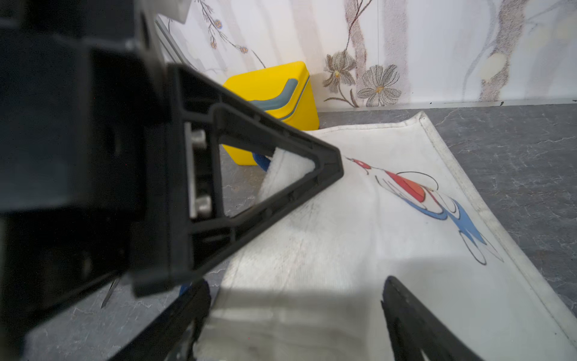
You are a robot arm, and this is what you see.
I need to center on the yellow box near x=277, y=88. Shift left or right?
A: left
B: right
A
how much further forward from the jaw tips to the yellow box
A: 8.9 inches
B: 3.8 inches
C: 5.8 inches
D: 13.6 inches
D
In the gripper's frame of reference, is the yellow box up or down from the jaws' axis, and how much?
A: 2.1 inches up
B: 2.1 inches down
A
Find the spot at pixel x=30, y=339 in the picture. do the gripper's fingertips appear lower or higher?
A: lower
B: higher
B
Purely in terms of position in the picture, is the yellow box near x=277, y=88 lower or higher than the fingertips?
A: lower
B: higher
B
